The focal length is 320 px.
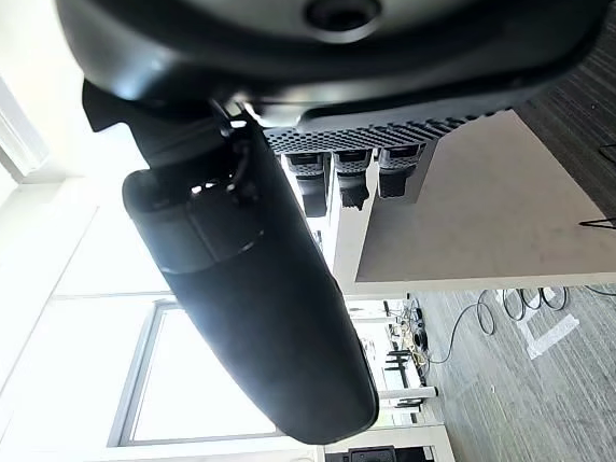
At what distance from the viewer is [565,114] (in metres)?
0.904

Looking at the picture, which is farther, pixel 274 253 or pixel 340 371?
pixel 340 371

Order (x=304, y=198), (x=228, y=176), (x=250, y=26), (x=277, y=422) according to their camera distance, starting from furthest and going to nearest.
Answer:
1. (x=304, y=198)
2. (x=277, y=422)
3. (x=228, y=176)
4. (x=250, y=26)

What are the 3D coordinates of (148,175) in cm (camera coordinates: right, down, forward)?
(-3.5, -1.2, 7.2)

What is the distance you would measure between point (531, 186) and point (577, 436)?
702 mm

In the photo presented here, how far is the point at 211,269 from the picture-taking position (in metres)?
0.072

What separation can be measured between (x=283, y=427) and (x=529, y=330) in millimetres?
1224

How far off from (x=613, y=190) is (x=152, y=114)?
1049 mm

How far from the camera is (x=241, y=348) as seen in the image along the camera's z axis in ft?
0.260

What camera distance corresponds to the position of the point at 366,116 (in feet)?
0.213

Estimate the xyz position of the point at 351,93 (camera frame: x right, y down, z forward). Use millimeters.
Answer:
(8, -26, 60)

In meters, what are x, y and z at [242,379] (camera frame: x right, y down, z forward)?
(-0.017, 0.039, 0.085)

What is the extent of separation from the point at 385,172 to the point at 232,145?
14.0 centimetres

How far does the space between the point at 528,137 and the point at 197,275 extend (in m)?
1.221

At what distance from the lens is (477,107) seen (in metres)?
0.063

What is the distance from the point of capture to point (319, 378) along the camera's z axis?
0.301 ft

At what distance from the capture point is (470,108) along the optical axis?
64mm

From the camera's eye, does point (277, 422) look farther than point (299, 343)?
Yes

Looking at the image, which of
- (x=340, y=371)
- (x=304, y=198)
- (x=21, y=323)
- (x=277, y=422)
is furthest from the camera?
(x=21, y=323)

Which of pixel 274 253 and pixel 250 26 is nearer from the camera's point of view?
pixel 250 26

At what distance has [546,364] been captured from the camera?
1.000m

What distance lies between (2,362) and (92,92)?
2.414 metres

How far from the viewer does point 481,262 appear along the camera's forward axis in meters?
0.719
